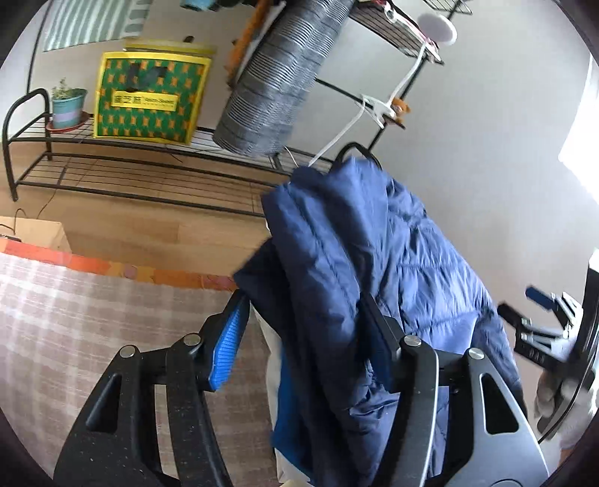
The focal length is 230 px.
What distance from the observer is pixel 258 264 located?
121 millimetres

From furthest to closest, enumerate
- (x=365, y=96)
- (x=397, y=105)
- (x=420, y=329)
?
(x=397, y=105) > (x=365, y=96) > (x=420, y=329)

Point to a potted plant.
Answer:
(67, 105)

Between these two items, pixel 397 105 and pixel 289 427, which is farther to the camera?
pixel 397 105

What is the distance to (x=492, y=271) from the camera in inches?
25.47

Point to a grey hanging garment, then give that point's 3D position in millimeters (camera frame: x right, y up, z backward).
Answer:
[277,75], at (-45, 322, -379)

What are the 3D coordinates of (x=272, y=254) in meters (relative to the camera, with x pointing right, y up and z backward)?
(-0.015, -0.010, -0.122)

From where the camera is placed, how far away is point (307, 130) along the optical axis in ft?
3.296

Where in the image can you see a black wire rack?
(131, 180)

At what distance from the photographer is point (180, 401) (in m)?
0.045

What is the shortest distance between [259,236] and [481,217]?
0.876 metres

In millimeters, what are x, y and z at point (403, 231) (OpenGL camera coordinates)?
(86, 5, -180)

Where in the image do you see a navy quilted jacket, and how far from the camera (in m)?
(359, 270), 0.117 m

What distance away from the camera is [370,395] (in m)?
0.082

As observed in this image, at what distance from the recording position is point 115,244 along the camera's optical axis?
516 mm

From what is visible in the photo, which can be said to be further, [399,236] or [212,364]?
[399,236]

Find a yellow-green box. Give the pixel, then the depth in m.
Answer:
[150,97], 0.427 m

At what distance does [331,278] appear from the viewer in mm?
101

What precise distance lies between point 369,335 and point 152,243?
68.1 centimetres

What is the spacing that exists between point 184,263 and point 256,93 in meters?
0.484

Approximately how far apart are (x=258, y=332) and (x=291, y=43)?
49.0 cm

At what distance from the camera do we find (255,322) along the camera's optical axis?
0.756ft
